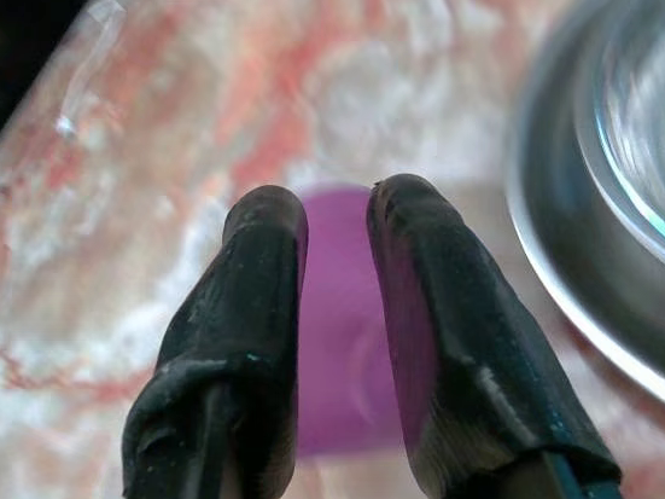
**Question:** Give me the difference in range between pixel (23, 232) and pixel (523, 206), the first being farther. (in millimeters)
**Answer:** 271

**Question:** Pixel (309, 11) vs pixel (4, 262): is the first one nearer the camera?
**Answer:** Yes

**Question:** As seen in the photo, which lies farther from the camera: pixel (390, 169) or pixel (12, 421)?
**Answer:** pixel (12, 421)

